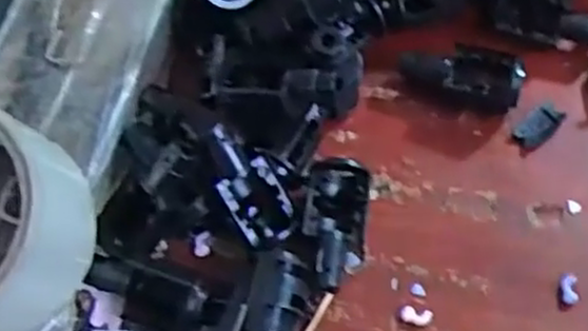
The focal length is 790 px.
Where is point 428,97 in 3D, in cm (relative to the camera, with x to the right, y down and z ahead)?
(6.2, -3.1, 36.0)

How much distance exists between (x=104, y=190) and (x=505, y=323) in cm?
17.0

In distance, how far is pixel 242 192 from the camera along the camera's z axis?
32.5 centimetres

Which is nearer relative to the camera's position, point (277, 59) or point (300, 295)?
point (300, 295)

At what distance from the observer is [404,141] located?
355 millimetres

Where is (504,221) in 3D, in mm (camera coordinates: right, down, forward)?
(89, 24, 330)

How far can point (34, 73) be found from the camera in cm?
35.1

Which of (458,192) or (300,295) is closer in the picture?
(300,295)

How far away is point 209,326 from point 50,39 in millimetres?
149

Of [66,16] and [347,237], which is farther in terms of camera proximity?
[66,16]

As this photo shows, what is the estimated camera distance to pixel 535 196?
0.334 metres

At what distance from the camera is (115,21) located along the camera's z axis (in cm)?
35.4

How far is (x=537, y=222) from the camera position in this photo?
0.329 m

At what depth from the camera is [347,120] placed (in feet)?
1.183

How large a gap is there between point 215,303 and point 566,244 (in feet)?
0.476

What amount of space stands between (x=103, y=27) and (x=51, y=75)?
3.0 centimetres

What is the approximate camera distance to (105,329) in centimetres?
32.5

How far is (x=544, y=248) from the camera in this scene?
0.323 m

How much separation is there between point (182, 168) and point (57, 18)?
10.3 centimetres

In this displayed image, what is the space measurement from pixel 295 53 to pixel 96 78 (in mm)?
86

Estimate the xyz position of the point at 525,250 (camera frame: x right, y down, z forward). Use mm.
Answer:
(96, 35, 324)
